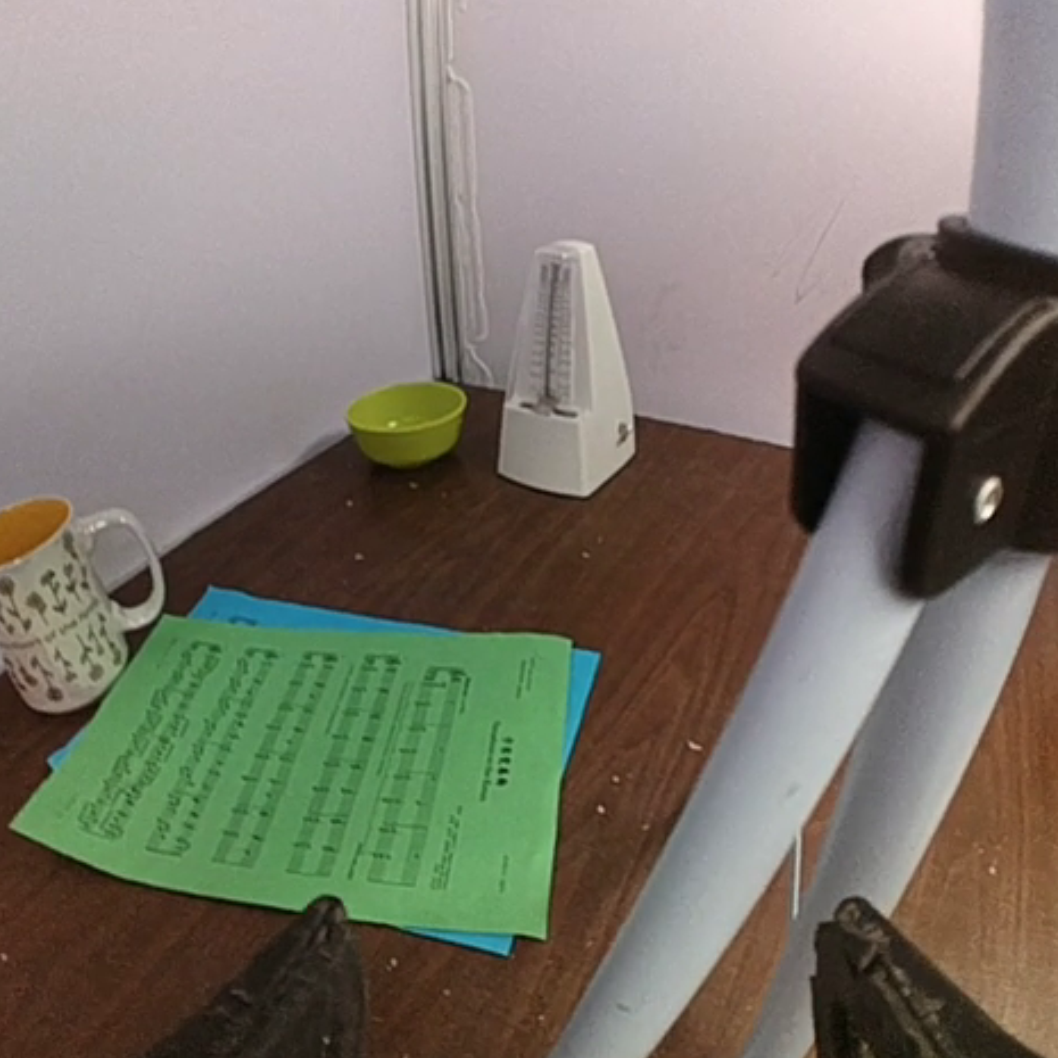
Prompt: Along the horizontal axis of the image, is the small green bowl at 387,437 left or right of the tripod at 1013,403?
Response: left

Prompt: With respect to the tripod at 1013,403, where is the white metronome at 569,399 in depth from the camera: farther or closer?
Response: farther

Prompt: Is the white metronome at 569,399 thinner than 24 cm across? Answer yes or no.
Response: yes

